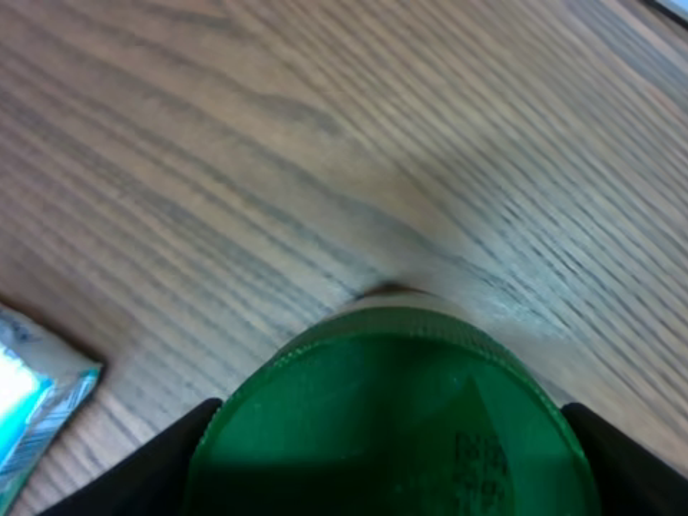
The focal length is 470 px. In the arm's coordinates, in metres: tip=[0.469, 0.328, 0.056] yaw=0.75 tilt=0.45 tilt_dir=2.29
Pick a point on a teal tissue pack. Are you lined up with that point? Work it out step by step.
Teal tissue pack: at (23, 379)
Going straight down, the gripper lands at: (404, 426)
Offset right in the image ≈ -0.107 m
Offset up in the image ≈ 0.000 m
Image right, in the arm's axes = (cos(yaw), sin(yaw)) = (cos(0.75), sin(0.75)) = (0.732, 0.682)
Image up, in the arm's axes = (-sin(yaw), cos(yaw)) = (-0.682, 0.732)
Move = offset right × image right + offset up × image up = -0.107 × (0.732, 0.682) + 0.000 × (-0.682, 0.732) = (-0.078, -0.073) m
Goal = tip + move = (0.469, 0.328) + (-0.078, -0.073) = (0.391, 0.255) m
Distance to move = √((-0.078)² + (-0.073)²) = 0.107 m
Lined up (within 0.02 m)? 0.107 ≥ 0.02, so no
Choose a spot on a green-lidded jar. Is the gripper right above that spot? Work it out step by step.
Green-lidded jar: at (392, 420)
Going straight down, the gripper lands at: (404, 426)
Offset right in the image ≈ -0.002 m
Offset up in the image ≈ 0.008 m
Image right, in the arm's axes = (cos(yaw), sin(yaw)) = (cos(0.75), sin(0.75)) = (0.732, 0.682)
Image up, in the arm's axes = (-sin(yaw), cos(yaw)) = (-0.682, 0.732)
Move = offset right × image right + offset up × image up = -0.002 × (0.732, 0.682) + 0.008 × (-0.682, 0.732) = (-0.007, 0.004) m
Goal = tip + move = (0.469, 0.328) + (-0.007, 0.004) = (0.462, 0.332) m
Distance to move = √((-0.007)² + 0.004²) = 0.008 m
Lined up (within 0.02 m)? 0.008 < 0.02, so yes
